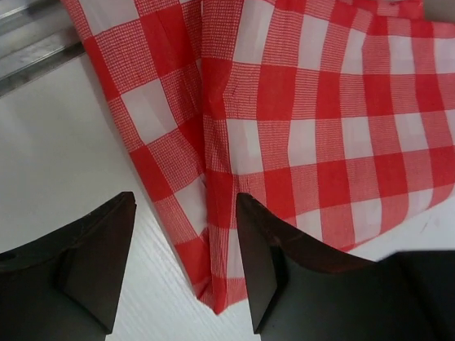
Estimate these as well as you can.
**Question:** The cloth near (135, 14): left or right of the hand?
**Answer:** Left

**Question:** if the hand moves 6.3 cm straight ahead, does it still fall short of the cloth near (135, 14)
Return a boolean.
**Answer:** True

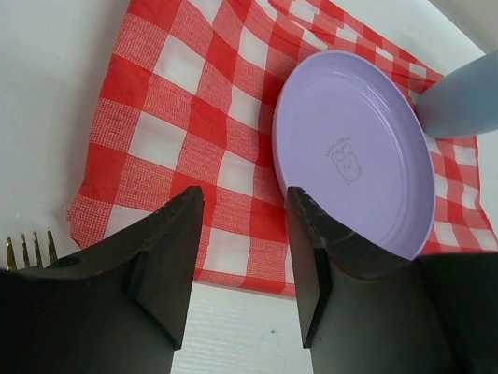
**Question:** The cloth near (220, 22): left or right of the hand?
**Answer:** Left

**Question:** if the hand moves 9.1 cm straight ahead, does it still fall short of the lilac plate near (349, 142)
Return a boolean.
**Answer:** True

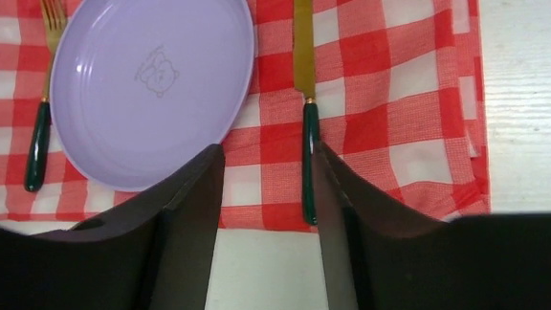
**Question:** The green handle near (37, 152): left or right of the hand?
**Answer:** Left

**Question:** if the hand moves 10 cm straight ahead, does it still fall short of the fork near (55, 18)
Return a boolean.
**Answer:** True

